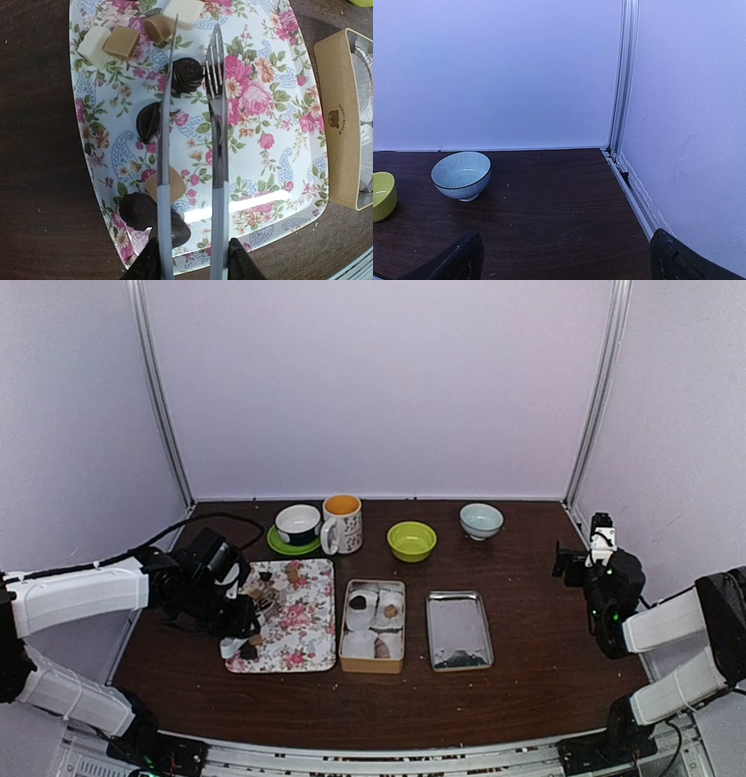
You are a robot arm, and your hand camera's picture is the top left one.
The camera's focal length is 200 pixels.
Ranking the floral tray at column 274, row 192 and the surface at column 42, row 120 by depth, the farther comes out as the floral tray at column 274, row 192.
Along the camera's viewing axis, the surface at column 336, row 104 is 6.4 inches out.
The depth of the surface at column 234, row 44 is 6.2 inches.
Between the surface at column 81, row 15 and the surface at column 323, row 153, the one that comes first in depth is the surface at column 81, row 15.
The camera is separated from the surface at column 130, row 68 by 5.7 inches.
